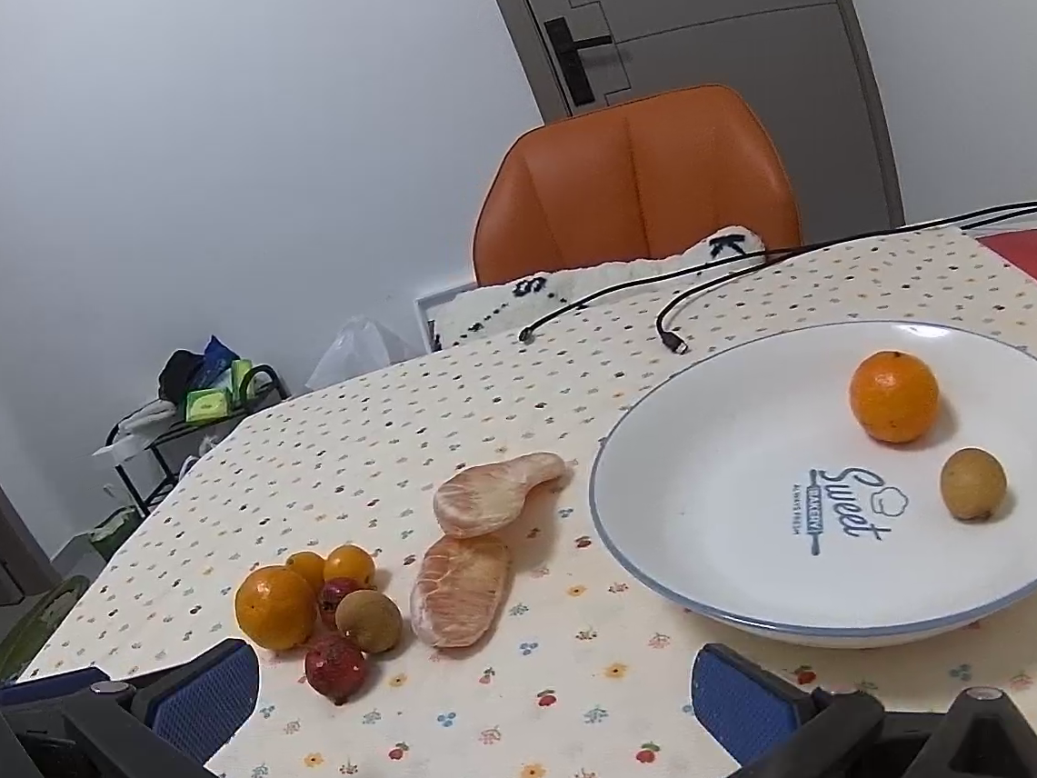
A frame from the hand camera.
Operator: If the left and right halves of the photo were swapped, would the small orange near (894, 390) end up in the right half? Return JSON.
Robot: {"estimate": "no"}
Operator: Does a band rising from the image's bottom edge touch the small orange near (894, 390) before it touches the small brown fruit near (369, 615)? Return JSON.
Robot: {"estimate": "no"}
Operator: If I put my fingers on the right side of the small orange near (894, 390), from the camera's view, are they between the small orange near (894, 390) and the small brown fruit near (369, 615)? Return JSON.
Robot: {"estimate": "no"}
